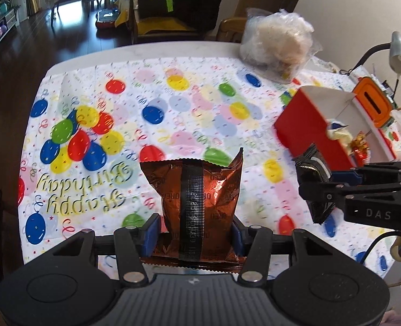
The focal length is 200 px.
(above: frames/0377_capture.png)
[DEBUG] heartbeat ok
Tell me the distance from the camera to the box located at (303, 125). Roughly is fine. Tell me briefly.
That's 324mm.
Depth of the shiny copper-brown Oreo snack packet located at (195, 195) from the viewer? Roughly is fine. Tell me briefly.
It's about 129mm away.
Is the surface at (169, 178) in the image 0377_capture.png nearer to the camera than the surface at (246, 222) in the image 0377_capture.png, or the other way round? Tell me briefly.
Looks like the surface at (169, 178) in the image 0377_capture.png.
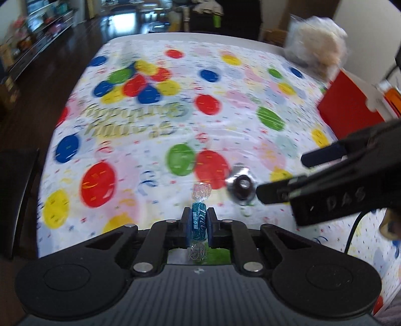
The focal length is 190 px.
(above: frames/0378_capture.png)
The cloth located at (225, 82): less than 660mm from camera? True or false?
True.
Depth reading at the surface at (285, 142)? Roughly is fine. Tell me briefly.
It's roughly 254mm from the lens.
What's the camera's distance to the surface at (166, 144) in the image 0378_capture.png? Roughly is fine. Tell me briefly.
I'd estimate 220mm.
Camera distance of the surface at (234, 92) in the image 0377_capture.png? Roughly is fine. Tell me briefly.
421mm, roughly.
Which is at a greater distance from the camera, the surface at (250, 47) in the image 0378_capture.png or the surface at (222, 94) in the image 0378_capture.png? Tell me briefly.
The surface at (250, 47) in the image 0378_capture.png is further.
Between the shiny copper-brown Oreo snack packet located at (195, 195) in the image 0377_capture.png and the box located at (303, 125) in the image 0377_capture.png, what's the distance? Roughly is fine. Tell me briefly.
It's about 284mm.
